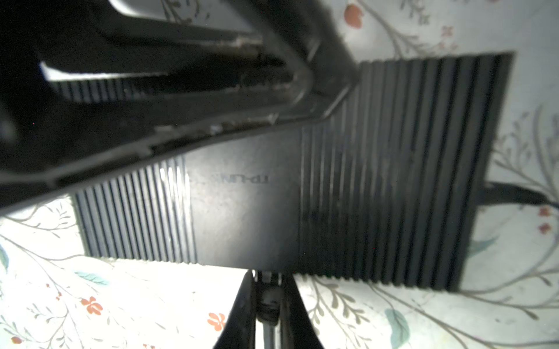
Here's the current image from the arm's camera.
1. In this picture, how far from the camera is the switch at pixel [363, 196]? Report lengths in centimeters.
6.0
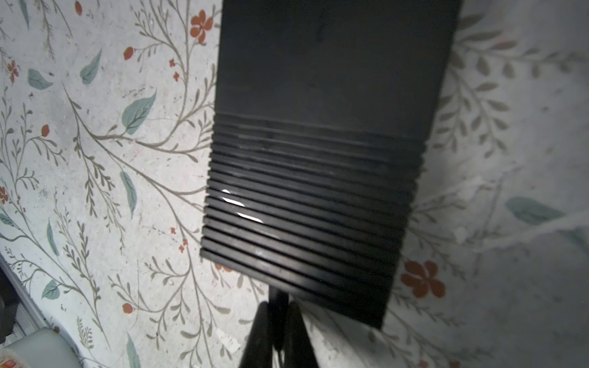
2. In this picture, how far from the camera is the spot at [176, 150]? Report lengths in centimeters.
11.7
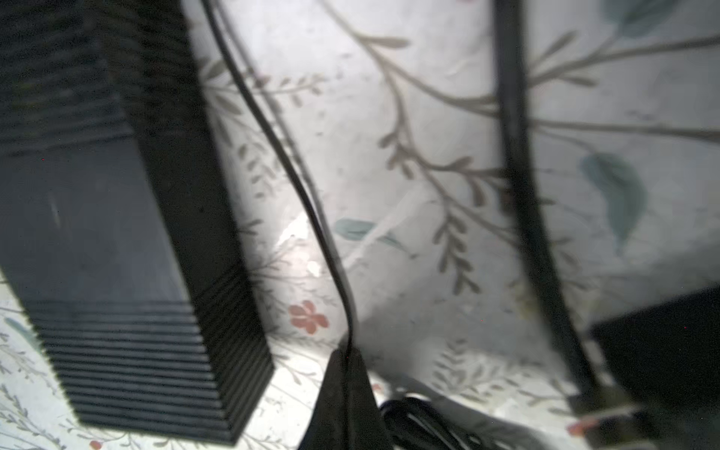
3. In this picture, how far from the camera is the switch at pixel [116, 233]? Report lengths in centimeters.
6.3
